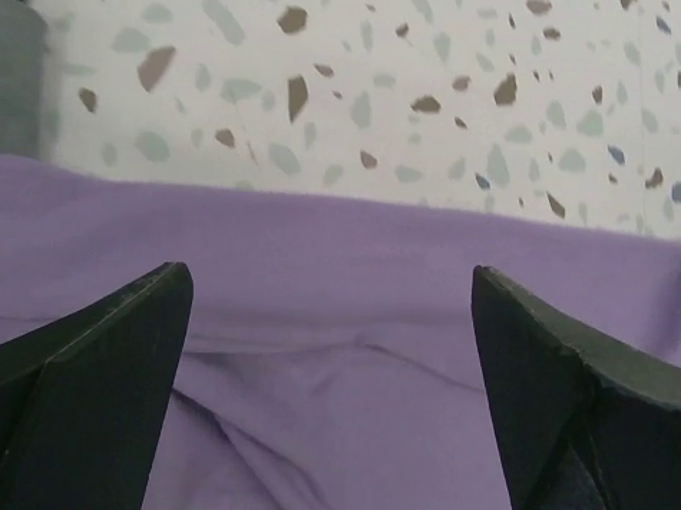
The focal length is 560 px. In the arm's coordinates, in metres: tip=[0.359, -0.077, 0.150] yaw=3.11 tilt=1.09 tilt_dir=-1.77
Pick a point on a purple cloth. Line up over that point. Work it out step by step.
Purple cloth: pixel (327, 403)
Spot straight below the gripper: (253, 293)
Error right in the picture ≈ 0.040 m
Error up in the picture ≈ -0.054 m
Picture right, in the arm's axes = (cos(yaw), sin(yaw)) = (cos(3.11), sin(3.11)) = (-1.000, 0.032)
Picture up, in the arm's axes = (-sin(yaw), cos(yaw)) = (-0.032, -1.000)
Move = error right × picture right + error up × picture up = 0.040 × (-1.000, 0.032) + (-0.054) × (-0.032, -1.000) = (-0.038, 0.055) m
Target = tip + move = (0.359, -0.077) + (-0.038, 0.055) = (0.321, -0.022) m
Length of the move = √((-0.038)² + 0.055²) = 0.067 m
Lined up already (within 0.02 m)? 0.067 ≥ 0.02, so no
